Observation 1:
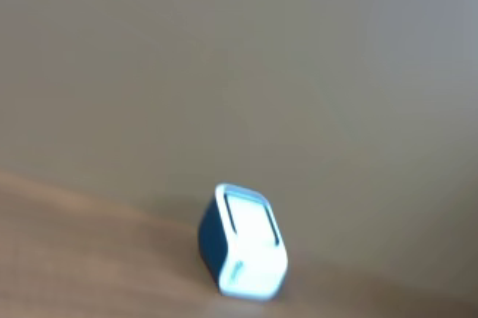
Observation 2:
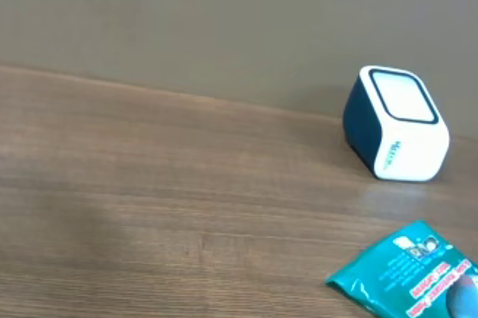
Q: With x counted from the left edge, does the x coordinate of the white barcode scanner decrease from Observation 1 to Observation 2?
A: No.
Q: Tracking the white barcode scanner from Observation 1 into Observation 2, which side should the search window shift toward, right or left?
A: Right.
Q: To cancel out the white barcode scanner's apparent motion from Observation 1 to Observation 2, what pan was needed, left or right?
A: Right.
